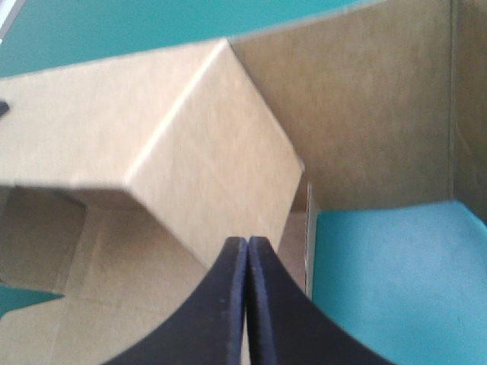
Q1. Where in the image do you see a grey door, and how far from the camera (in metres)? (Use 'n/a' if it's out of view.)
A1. n/a

Q2. What planar nudge makes the fingers point straight at the box at <198, 152>? A rough figure will do. Answer in a sentence. (Use 'n/a' if it's out of view.)
A2. The move is 0.02 m to the left and 0.01 m up.

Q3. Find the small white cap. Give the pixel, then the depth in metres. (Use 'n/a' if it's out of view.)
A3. n/a

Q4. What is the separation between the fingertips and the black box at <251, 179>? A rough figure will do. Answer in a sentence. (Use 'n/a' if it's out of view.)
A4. n/a

